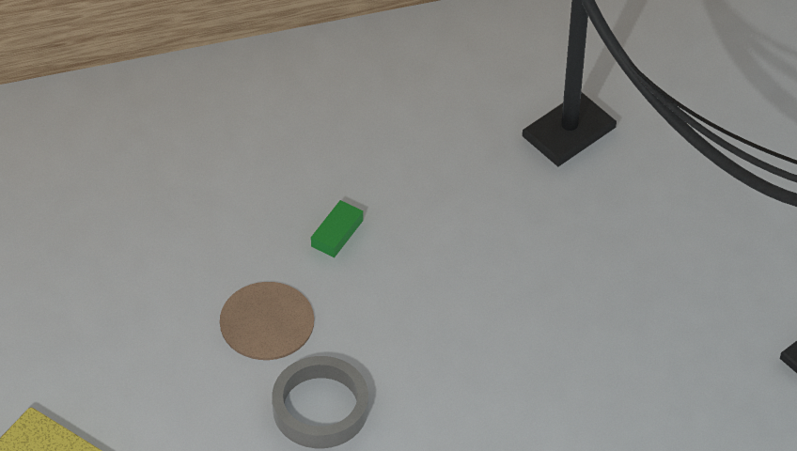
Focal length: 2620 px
The distance between the camera and the coaster at column 266, row 320 comes out to 2.75 meters.
Relative to the camera, the point at column 63, row 449 sits at a depth of 2.61 meters.
From the look of it, the block at column 336, row 228 is 2.81 meters from the camera.
The Euclidean distance from the point at column 593, row 290 to the block at column 336, row 228 measures 0.28 meters.
distance from the coaster at column 266, row 320 to the point at column 480, row 343 is roughly 0.23 meters
Straight-line distance, the point at column 314, row 441 to the point at column 664, row 127: 0.57 meters.
